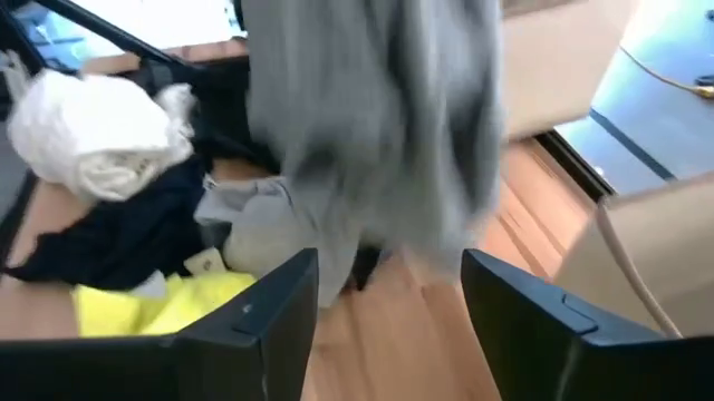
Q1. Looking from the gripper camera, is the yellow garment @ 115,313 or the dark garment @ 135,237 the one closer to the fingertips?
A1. yellow garment

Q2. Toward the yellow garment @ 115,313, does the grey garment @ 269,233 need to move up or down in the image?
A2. down

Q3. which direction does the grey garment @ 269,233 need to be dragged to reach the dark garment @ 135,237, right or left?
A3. left

